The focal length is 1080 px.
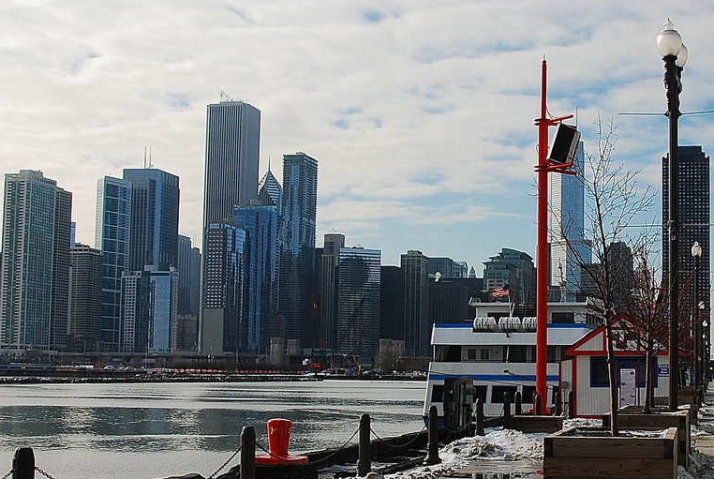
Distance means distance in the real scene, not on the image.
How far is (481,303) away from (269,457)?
5053cm

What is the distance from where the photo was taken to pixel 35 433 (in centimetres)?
5919

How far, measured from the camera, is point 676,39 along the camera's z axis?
622 inches

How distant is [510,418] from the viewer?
3056cm

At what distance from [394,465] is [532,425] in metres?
8.14

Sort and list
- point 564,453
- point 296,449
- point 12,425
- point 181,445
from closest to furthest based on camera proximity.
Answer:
point 564,453
point 296,449
point 181,445
point 12,425

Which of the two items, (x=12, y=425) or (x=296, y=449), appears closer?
(x=296, y=449)

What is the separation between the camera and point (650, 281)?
116 feet

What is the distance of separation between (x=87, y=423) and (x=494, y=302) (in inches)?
1054

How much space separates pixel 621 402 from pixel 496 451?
8343 mm

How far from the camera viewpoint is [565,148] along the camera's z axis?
23.8m

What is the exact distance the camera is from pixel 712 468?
17.3 meters

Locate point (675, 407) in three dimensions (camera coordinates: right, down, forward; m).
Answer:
(5.59, 2.96, 18.59)

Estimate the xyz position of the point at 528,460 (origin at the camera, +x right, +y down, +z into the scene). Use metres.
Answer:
(3.17, 4.08, 19.74)

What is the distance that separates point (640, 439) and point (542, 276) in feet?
53.2

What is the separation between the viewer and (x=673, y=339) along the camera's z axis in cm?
1664

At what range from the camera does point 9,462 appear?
41.8m

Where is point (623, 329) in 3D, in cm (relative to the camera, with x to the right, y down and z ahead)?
(777, 263, 3099)

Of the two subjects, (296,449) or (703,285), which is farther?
(703,285)

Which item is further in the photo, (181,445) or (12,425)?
(12,425)

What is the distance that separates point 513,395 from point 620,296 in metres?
22.3

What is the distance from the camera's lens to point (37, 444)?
49.5 m

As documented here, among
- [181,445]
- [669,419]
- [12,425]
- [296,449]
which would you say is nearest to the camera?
[669,419]
